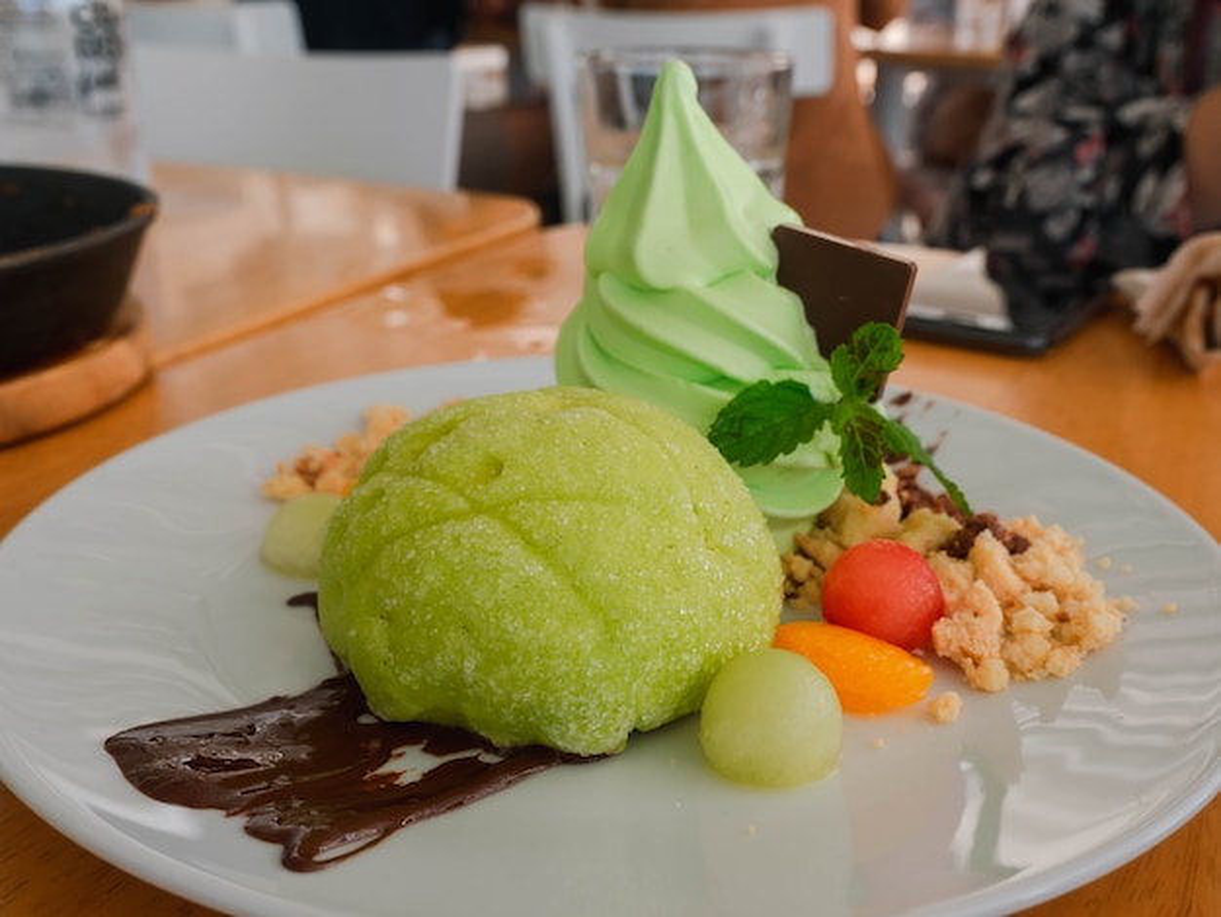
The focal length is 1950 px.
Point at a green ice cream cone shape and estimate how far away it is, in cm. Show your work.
Pixel: (697, 295)
Edges: (654, 88), (787, 549)
Size in the image = sqrt((787 - 654)**2 + (549 - 88)**2) = 480 px
True size ~ 11.6 cm
Depth = focal length * true size / size in the image = 1950 * 11.6 / 480 = 47.1 cm
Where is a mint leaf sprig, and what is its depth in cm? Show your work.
Pixel: (845, 416)
Edges: (718, 414), (919, 439)
Size in the image = sqrt((919 - 718)**2 + (439 - 414)**2) = 203 px
True size ~ 4.5 cm
Depth = focal length * true size / size in the image = 1950 * 4.5 / 203 = 43.2 cm
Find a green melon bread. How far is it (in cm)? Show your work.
Pixel: (545, 570)
Edges: (318, 582), (779, 562)
Size in the image = sqrt((779 - 318)**2 + (582 - 562)**2) = 461 px
True size ~ 9.2 cm
Depth = focal length * true size / size in the image = 1950 * 9.2 / 461 = 38.9 cm
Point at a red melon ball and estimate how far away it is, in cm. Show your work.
Pixel: (884, 594)
Edges: (827, 570), (941, 615)
Size in the image = sqrt((941 - 827)**2 + (615 - 570)**2) = 123 px
True size ~ 2.6 cm
Depth = focal length * true size / size in the image = 1950 * 2.6 / 123 = 41.2 cm
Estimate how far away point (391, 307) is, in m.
0.664
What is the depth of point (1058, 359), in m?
0.603
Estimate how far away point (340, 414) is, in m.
0.524
